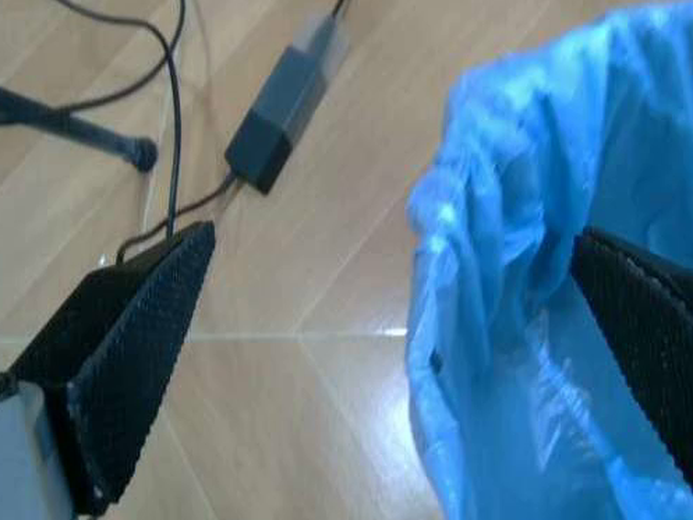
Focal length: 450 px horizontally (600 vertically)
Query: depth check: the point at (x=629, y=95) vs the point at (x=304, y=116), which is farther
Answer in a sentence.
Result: Of the point at (x=629, y=95) and the point at (x=304, y=116), the one farther from the camera is the point at (x=304, y=116).
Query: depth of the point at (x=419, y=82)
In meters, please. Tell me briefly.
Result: The depth of the point at (x=419, y=82) is 0.486 m.
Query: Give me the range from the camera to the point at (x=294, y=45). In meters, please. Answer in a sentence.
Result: The distance from the camera to the point at (x=294, y=45) comes out to 0.519 m.
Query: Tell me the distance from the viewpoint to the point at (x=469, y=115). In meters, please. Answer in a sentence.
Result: In this image, the depth of the point at (x=469, y=115) is roughly 0.188 m.
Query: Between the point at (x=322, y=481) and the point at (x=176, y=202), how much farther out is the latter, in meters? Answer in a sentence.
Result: Depth-wise, the point at (x=176, y=202) exceeds the point at (x=322, y=481) by 0.119 m.
